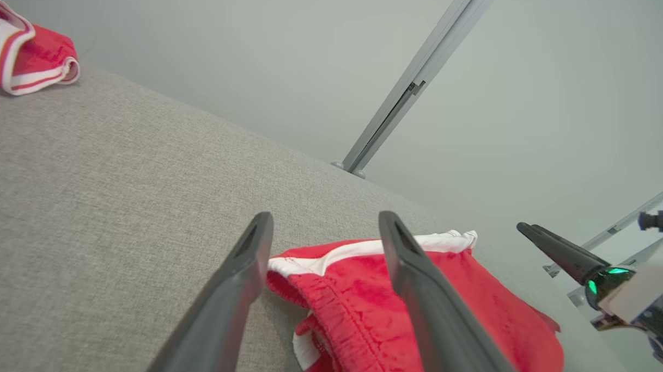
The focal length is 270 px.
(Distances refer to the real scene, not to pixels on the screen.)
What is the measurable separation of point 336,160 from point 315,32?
0.970 feet

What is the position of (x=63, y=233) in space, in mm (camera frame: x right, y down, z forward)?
(-136, 24, 132)

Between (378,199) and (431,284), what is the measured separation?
29.2 cm

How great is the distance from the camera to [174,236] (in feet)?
0.534

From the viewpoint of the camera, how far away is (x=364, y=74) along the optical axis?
1.835ft

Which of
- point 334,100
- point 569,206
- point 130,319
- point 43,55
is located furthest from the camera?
point 569,206

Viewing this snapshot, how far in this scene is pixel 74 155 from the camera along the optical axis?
0.169 meters

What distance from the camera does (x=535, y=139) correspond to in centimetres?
69.8

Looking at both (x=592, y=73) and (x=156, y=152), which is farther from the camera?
(x=592, y=73)

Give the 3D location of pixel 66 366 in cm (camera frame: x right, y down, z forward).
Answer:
(-10.4, 7.1, 9.9)

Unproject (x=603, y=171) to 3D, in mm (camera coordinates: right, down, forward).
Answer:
(824, -43, 783)

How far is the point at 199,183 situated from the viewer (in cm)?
20.6

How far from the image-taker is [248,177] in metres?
0.245

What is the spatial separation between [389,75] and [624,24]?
519 mm

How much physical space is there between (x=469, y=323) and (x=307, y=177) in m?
0.255

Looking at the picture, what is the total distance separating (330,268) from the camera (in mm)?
159

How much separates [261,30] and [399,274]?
1.766 feet

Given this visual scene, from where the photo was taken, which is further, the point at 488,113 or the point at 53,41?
the point at 488,113

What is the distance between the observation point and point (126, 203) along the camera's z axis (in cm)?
16.3

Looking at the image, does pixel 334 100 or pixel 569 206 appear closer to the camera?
pixel 334 100

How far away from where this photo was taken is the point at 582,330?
1.368ft

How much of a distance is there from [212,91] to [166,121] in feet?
1.115

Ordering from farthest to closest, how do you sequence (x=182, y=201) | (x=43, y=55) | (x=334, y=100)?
(x=334, y=100) > (x=43, y=55) > (x=182, y=201)
